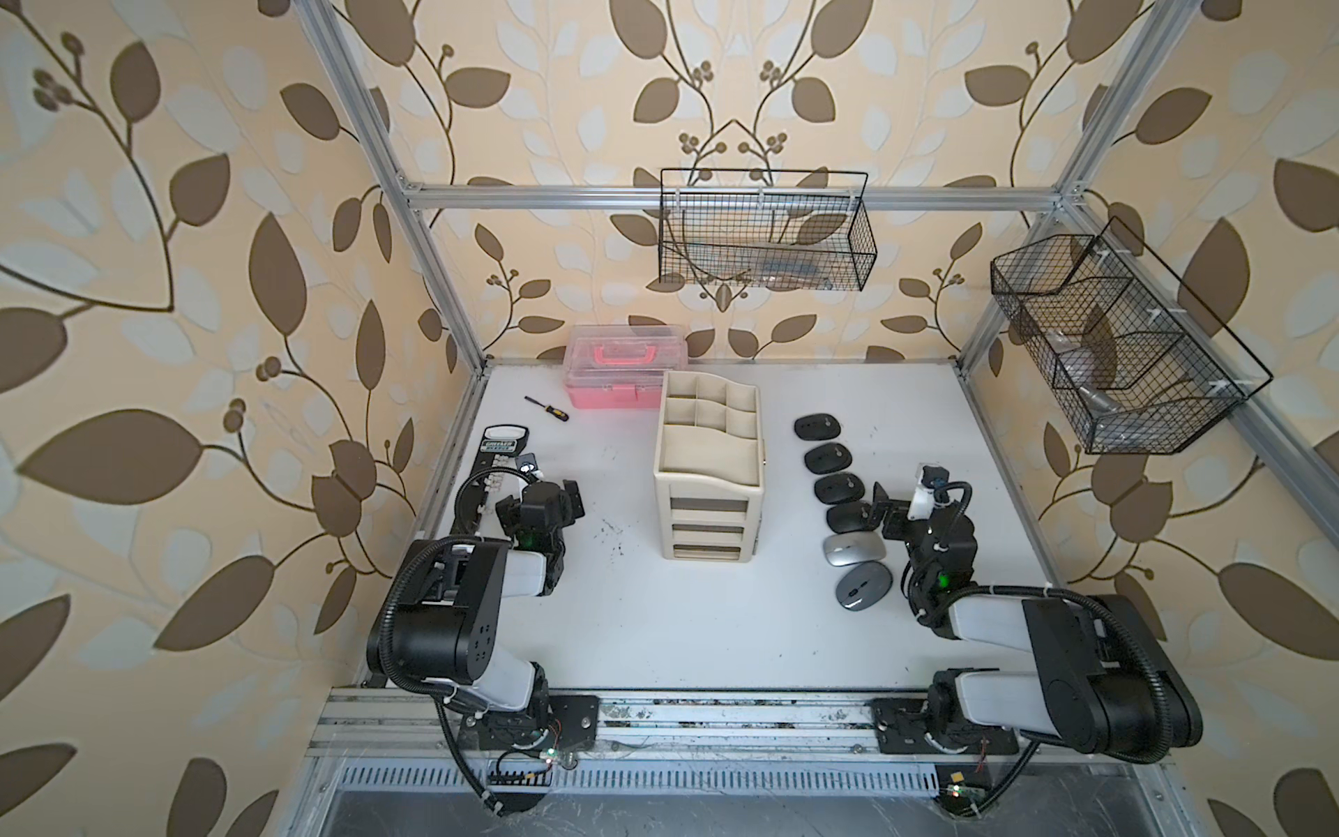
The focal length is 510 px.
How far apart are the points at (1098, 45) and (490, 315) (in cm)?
119.0
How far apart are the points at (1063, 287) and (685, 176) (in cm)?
70.4
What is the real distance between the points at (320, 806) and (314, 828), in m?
0.024
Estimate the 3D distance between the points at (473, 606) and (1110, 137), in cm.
115.6
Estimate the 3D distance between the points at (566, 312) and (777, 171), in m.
0.540
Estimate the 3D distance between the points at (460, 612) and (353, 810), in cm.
47.9
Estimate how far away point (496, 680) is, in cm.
56.9
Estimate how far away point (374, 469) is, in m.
0.891
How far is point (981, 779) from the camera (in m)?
0.710
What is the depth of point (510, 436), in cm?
108.6
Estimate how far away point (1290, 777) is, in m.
0.589
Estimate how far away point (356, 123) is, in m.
0.830
